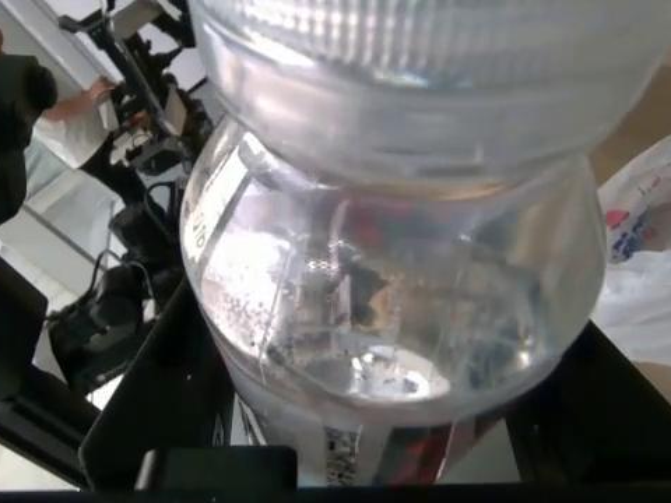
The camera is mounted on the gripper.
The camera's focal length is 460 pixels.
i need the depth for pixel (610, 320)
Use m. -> 0.466 meters, roughly.
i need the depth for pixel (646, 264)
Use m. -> 0.439 meters, roughly.
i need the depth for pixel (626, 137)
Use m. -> 0.749 meters, roughly.
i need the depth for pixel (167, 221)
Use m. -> 0.580 meters, roughly.
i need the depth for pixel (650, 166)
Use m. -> 0.580 meters, roughly.
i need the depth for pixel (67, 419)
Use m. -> 0.272 meters, roughly.
